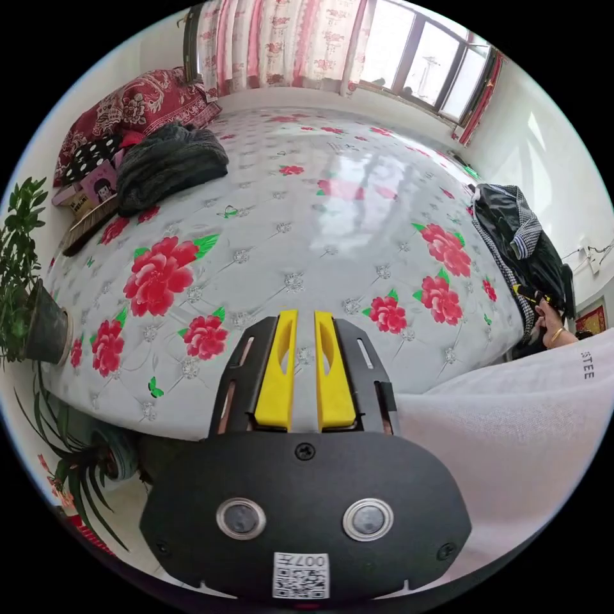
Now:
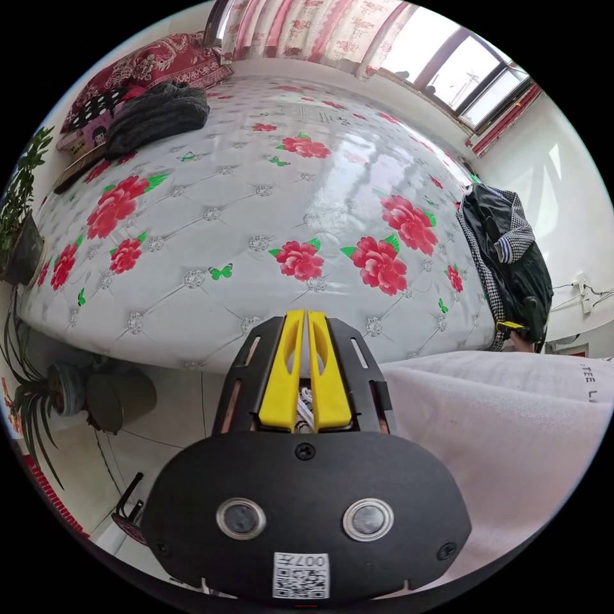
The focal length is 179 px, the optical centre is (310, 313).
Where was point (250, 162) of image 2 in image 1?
[303, 215]
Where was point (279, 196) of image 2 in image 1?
[348, 251]
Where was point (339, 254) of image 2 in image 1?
[413, 301]
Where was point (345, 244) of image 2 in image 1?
[414, 290]
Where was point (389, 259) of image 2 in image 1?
[445, 292]
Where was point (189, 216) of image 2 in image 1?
[271, 285]
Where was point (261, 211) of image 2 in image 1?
[341, 271]
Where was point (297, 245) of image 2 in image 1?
[382, 300]
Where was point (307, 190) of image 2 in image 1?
[368, 240]
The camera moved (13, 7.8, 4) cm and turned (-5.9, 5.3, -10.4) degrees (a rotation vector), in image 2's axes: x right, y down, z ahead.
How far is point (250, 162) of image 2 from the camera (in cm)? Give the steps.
In image 1: (303, 215)
Lens distortion: too large to triangulate
Depth ≈ 30.9 cm
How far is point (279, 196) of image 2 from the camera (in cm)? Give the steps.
In image 1: (348, 251)
Lens distortion: too large to triangulate
Depth ≈ 30.1 cm
